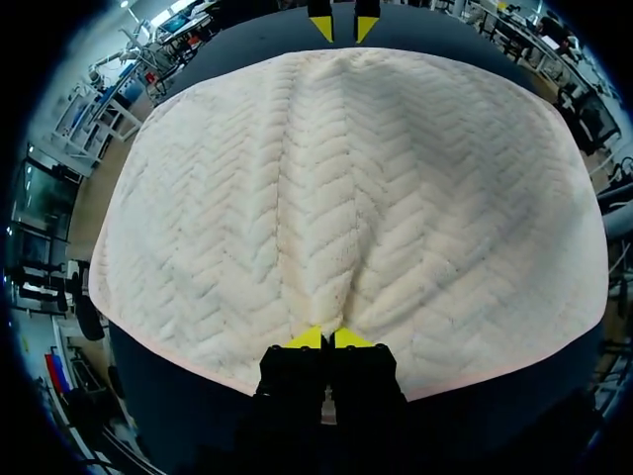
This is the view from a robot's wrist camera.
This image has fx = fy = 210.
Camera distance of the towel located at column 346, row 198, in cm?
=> 12.7 centimeters
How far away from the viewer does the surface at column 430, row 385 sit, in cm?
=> 10.0 centimeters
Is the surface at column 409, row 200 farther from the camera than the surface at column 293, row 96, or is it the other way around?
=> the surface at column 293, row 96
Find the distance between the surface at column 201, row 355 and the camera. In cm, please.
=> 11.6 centimeters
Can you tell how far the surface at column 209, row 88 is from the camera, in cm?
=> 17.9 centimeters
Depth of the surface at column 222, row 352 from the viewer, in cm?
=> 11.6 centimeters
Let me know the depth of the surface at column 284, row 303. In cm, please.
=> 12.1 centimeters
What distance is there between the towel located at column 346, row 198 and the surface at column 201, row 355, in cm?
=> 14.9 centimeters
